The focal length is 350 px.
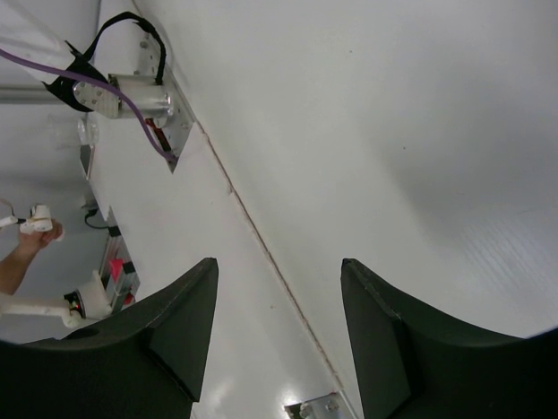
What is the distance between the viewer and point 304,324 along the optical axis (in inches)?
16.60

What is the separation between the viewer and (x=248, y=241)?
18.79 inches

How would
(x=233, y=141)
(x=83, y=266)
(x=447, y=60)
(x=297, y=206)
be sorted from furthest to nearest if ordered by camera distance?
(x=83, y=266) → (x=233, y=141) → (x=297, y=206) → (x=447, y=60)

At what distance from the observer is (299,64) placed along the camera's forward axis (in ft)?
1.17

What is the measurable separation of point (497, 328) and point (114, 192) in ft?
2.89

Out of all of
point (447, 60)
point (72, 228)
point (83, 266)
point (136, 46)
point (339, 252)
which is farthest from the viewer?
point (83, 266)

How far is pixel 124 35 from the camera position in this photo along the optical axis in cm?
65.1

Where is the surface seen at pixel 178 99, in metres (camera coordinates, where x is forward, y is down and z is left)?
(0.543, -0.169, 0.154)

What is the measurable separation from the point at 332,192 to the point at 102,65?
0.68 m

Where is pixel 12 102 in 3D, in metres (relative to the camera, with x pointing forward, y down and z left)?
(0.830, -0.250, 0.624)

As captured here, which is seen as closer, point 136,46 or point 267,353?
point 267,353

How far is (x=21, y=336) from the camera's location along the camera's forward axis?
103.9cm

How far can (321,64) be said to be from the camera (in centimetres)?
33.4

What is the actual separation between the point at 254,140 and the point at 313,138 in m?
0.10

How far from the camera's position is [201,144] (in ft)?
1.72

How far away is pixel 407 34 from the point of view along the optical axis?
0.877 ft

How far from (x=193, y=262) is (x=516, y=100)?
20.60 inches

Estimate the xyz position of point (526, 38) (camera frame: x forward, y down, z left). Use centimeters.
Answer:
(21.2, -10.5, -15.1)

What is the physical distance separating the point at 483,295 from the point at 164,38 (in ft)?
1.83

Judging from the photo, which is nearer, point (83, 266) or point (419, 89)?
point (419, 89)

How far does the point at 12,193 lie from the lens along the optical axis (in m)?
1.14

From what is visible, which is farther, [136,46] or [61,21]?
[61,21]

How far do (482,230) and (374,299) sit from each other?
197mm
